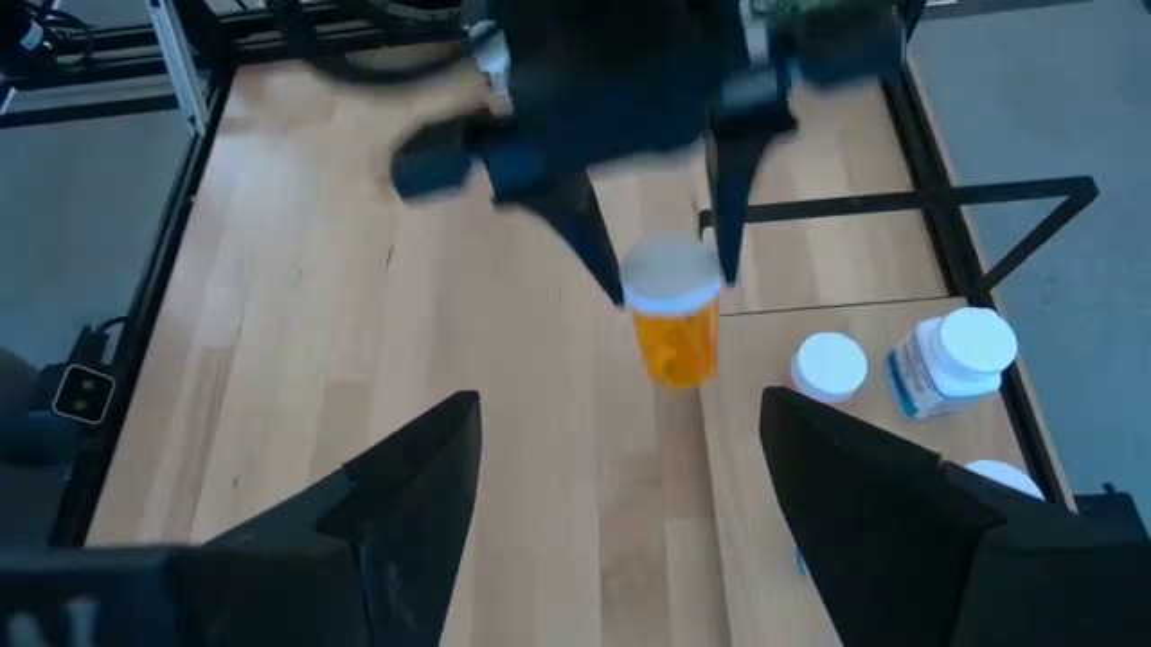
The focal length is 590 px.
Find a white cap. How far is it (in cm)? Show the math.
Position in the image: (829, 362)
Edges: (792, 367), (865, 367)
Apparent span = 865 - 792 = 73 px
Physical span ≈ 4.0 cm
Depth = focal length × physical span / apparent span = 590 × 4.0 / 73 = 32.3 cm
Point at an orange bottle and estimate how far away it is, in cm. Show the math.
Position in the image: (669, 268)
Edges: (635, 320), (716, 304)
Apparent span = √((716 - 635)² + (320 - 304)²) = 83 px
Physical span ≈ 3.6 cm
Depth = focal length × physical span / apparent span = 590 × 3.6 / 83 = 25.6 cm
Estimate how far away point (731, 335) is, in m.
0.428
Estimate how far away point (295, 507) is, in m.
0.063
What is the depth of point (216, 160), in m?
0.642
